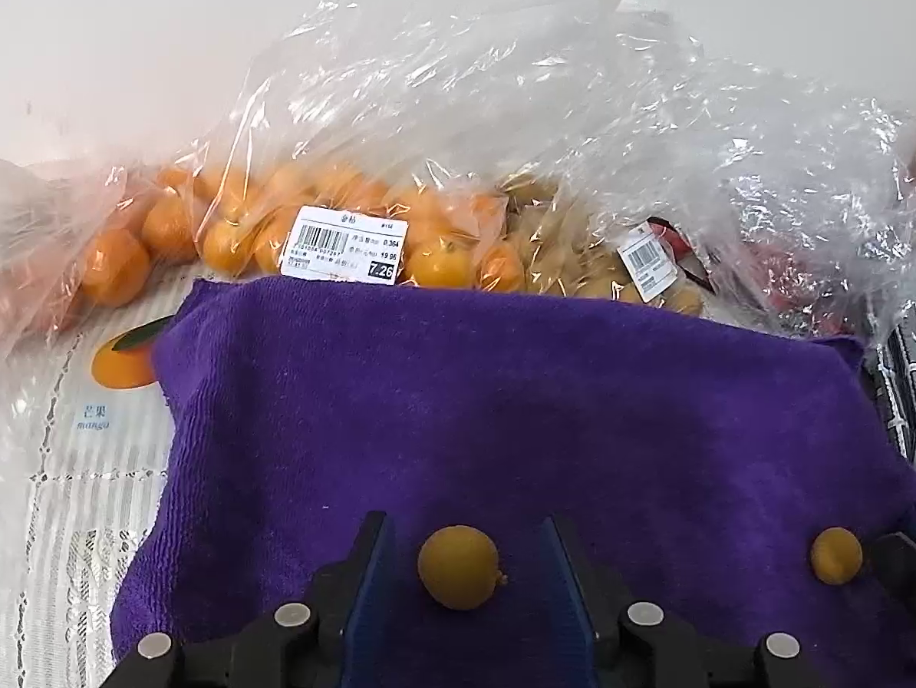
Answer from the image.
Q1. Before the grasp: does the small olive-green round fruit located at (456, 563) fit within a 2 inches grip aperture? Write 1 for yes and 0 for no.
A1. 1

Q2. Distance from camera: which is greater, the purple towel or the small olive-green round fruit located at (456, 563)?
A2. That's the purple towel.

